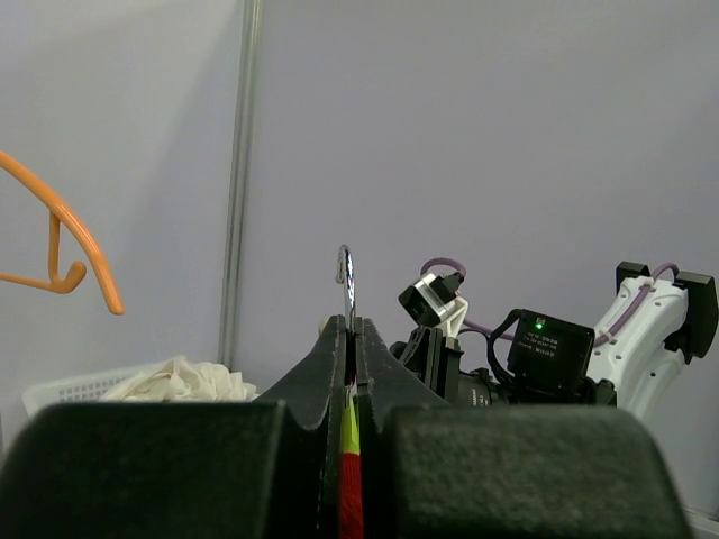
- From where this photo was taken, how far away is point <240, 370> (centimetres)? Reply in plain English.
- The z-distance from the camera to point <240, 370> is 108.0 centimetres.
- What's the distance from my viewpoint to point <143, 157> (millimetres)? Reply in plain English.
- Point <143, 157> lies at roughly 783 millimetres from the camera.
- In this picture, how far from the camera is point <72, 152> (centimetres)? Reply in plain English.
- The z-distance from the camera to point <72, 152> is 66.6 centimetres.
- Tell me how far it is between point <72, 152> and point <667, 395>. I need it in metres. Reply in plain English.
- Point <667, 395> lies at a distance from point <72, 152> of about 1.010 metres.
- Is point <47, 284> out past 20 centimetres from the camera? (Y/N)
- Y
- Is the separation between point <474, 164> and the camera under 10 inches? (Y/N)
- N
